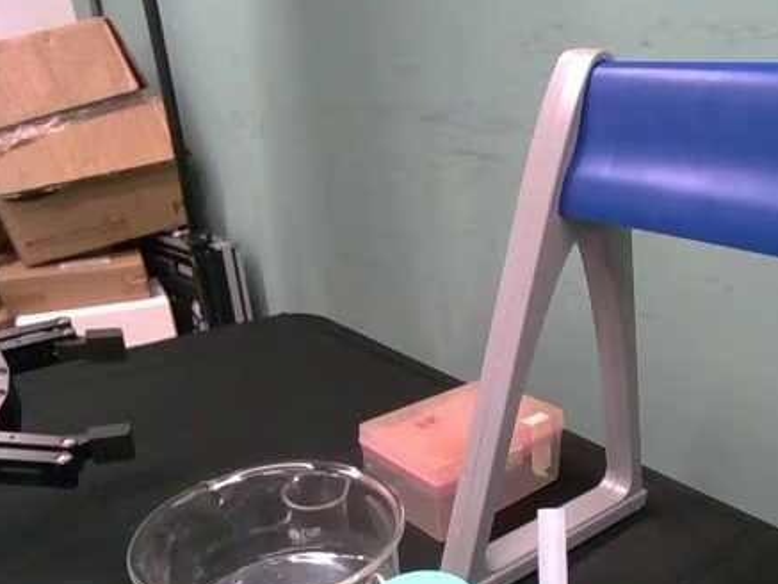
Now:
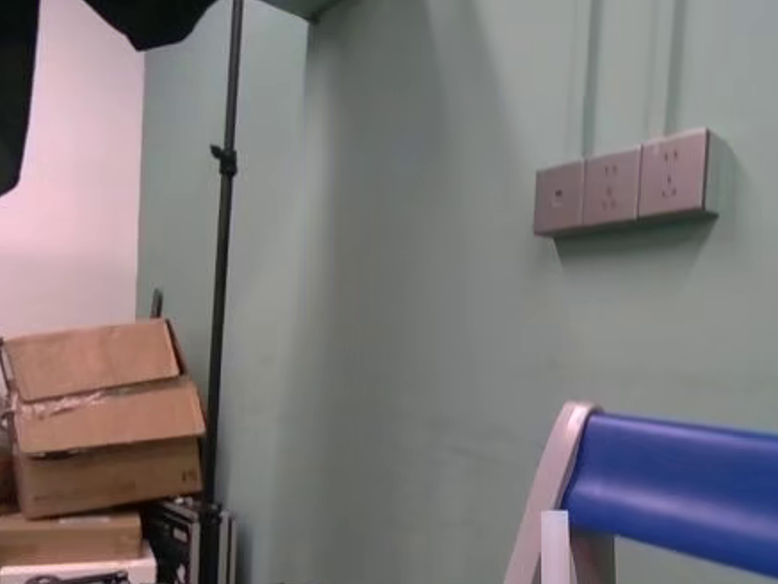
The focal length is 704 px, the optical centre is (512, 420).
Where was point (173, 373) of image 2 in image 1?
[132, 86]
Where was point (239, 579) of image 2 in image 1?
[256, 310]
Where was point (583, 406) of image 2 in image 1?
[584, 55]
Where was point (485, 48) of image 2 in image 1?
out of view
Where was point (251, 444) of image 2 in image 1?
[237, 164]
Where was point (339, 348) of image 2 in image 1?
[308, 34]
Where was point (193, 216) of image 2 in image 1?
out of view
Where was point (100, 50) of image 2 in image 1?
out of view
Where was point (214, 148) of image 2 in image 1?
out of view
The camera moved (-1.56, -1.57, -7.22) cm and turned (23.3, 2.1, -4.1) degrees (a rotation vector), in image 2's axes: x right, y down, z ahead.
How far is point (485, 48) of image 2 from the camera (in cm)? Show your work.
Same point in image 1: out of view, so can't triangulate
Depth by eye ≈ 107.1 cm
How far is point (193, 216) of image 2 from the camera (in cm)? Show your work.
Same point in image 1: out of view, so can't triangulate
Depth by eye ≈ 202.3 cm
